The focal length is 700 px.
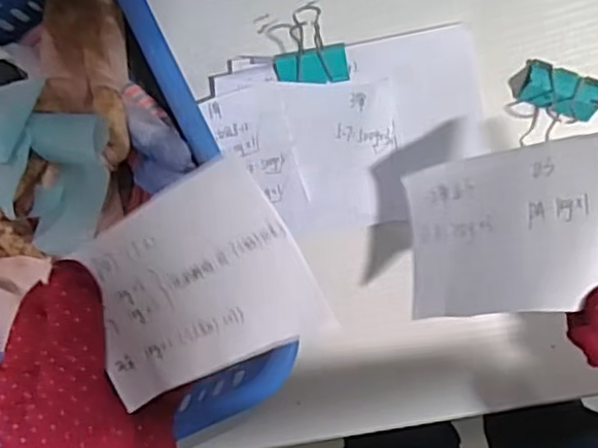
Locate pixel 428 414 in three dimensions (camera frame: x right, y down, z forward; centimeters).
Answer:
(7.9, 11.6, 42.4)

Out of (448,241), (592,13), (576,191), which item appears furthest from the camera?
(592,13)

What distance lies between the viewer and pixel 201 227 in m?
0.274

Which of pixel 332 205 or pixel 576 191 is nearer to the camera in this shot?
pixel 576 191

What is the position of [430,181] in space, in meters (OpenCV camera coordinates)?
(0.067, -0.022, 0.358)

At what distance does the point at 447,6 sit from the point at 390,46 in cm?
4.3

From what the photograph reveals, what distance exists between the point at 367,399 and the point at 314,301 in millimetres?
183

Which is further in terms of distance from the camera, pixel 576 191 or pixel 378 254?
pixel 378 254

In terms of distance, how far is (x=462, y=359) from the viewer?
1.367 ft

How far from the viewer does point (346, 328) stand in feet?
1.377

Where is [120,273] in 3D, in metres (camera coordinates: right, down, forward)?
(-0.075, 0.021, 0.292)

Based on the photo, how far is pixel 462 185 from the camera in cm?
34.4

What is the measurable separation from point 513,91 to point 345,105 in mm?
96

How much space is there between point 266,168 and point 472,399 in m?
0.185

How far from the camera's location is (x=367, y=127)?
0.406 m

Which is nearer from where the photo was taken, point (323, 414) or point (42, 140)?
point (42, 140)

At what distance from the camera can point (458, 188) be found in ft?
1.136

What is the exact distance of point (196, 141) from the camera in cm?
35.7

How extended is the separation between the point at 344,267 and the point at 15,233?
0.630 feet

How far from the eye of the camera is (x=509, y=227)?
320 millimetres

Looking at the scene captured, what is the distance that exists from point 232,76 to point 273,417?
206mm

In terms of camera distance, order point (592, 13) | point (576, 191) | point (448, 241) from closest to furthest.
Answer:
point (576, 191) → point (448, 241) → point (592, 13)

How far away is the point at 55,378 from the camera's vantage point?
27.3 centimetres
